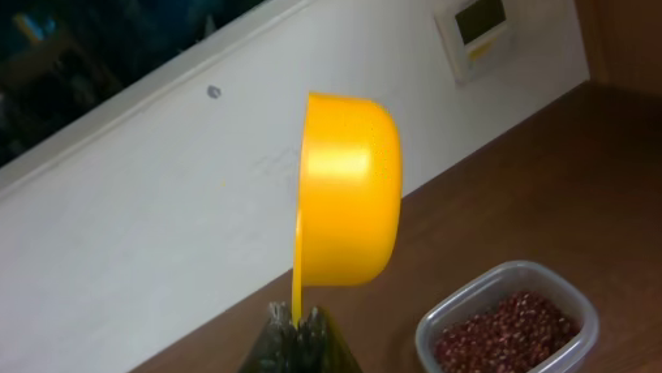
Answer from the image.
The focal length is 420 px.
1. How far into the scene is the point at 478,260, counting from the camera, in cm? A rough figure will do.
About 59 cm.
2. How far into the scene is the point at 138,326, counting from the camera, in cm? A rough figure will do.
About 70 cm.
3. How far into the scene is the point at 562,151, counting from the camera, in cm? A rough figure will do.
About 68 cm.
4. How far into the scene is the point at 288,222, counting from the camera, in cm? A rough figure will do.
About 71 cm.
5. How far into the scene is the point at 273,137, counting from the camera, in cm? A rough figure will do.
About 64 cm.
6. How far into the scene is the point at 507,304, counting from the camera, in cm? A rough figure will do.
About 48 cm.
